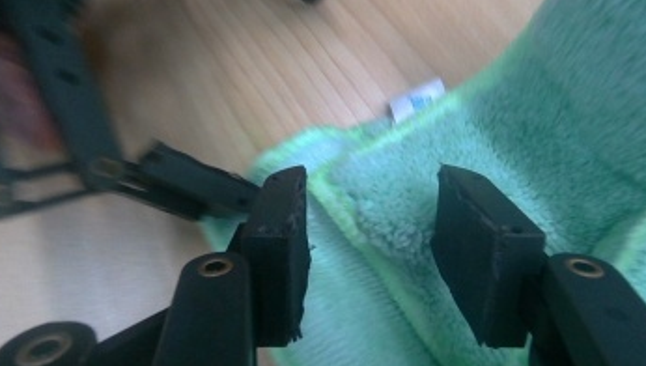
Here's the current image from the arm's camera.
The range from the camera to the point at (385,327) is 4 inches.
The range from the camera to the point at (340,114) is 6 inches.
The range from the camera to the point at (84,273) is 6 inches.
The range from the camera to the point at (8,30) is 4 inches.
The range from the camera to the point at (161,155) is 4 inches.
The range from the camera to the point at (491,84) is 5 inches.
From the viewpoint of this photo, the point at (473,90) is 5 inches away.
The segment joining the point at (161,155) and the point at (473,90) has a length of 4 inches.
